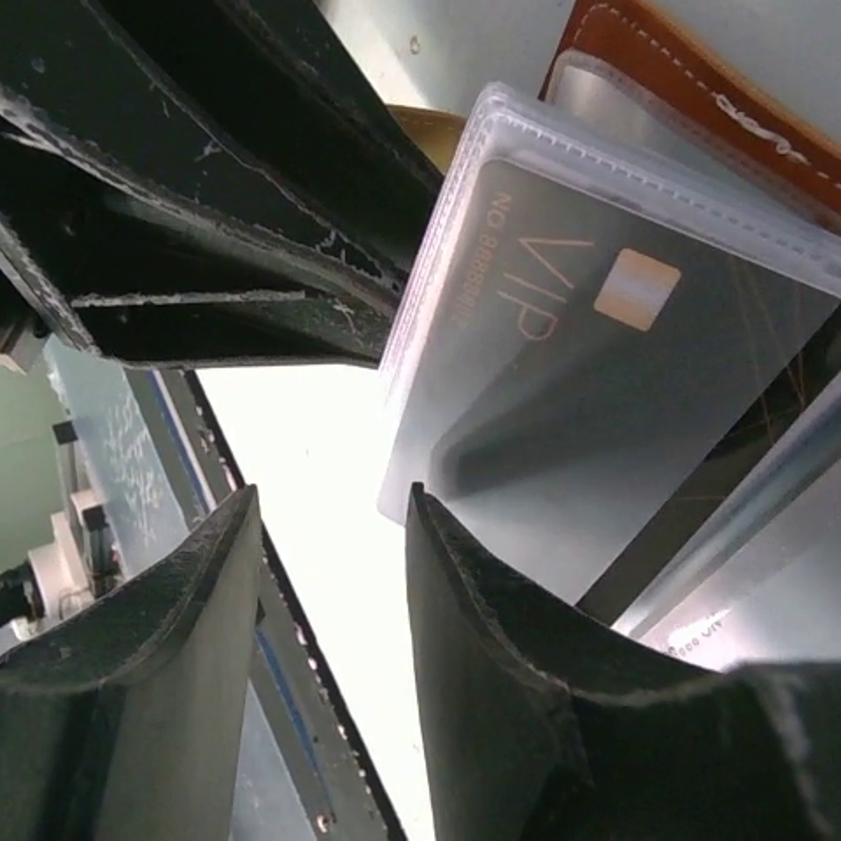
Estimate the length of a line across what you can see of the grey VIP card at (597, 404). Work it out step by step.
True size: about 4.8 cm
Endpoints: (430, 333), (710, 453)
Size in the image = sqrt((710 - 430)^2 + (453 - 333)^2) = 305 px
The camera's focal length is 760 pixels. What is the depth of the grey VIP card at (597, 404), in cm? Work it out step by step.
Depth = focal length * true size / size in the image = 760 * 4.8 / 305 = 12.0 cm
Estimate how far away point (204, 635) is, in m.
0.08
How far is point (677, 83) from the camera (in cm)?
11.5
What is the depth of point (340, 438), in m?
0.27
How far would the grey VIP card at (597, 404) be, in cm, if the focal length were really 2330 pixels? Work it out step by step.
Depth = focal length * true size / size in the image = 2330 * 4.8 / 305 = 36.7 cm
